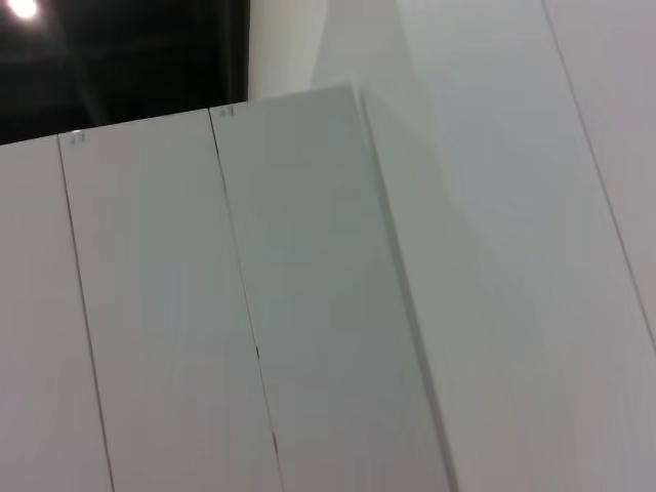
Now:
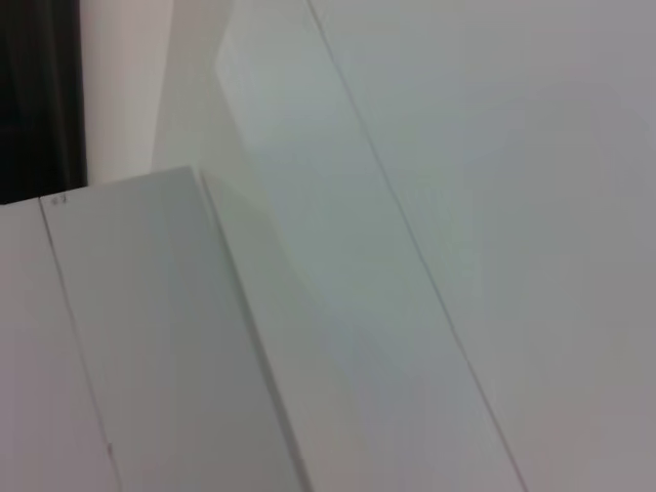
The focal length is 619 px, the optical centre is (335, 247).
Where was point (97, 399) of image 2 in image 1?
[249, 302]
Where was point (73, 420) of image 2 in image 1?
[227, 318]
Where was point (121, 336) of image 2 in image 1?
[274, 247]
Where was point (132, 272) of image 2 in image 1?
[288, 186]
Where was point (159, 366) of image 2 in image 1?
[306, 279]
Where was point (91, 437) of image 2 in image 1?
[242, 335]
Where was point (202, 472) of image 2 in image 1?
[338, 382]
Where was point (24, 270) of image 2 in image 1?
[192, 175]
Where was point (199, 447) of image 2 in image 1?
[337, 359]
